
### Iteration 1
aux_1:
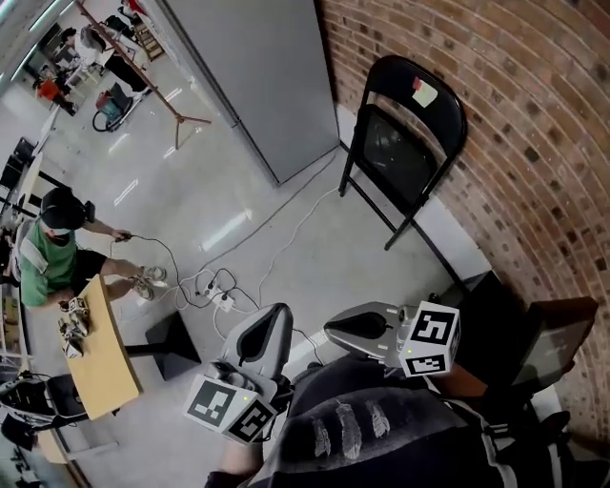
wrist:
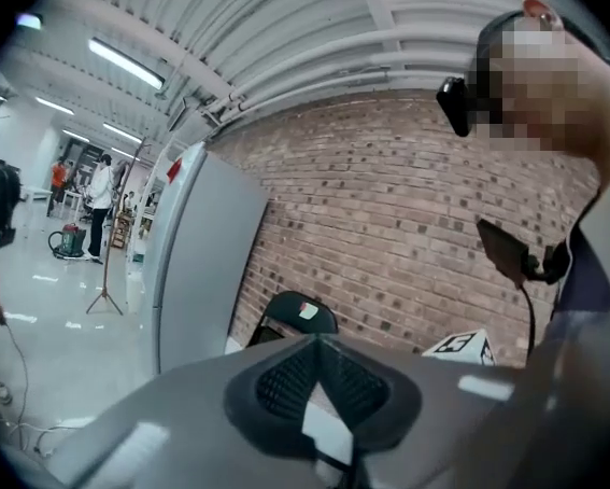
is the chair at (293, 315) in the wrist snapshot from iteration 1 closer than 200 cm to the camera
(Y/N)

Y


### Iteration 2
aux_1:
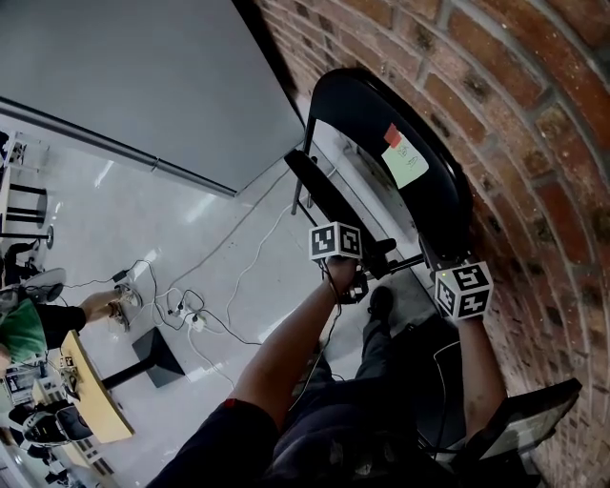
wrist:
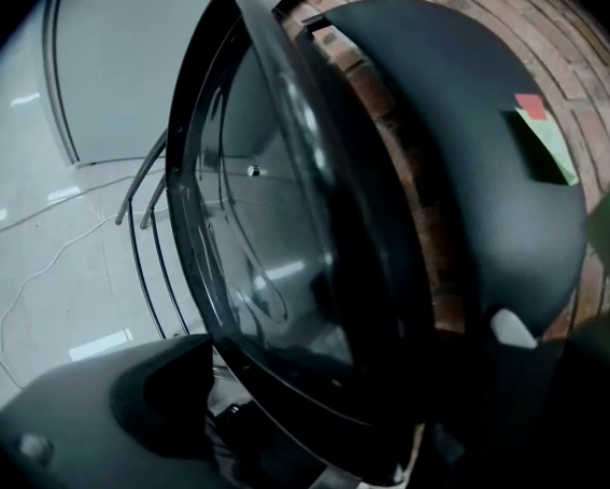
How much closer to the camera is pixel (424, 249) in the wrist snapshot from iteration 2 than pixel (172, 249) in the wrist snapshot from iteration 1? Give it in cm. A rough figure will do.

50

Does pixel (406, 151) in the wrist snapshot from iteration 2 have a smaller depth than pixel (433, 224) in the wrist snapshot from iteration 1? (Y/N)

Y

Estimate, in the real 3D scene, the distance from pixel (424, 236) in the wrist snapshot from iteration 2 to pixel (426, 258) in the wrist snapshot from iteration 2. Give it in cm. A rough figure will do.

3

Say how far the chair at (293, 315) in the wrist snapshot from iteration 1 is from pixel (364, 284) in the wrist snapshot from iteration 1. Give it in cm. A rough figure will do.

40

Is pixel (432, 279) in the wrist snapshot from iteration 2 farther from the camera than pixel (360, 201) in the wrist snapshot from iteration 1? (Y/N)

N

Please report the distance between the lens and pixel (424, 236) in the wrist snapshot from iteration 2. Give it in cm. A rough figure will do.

18

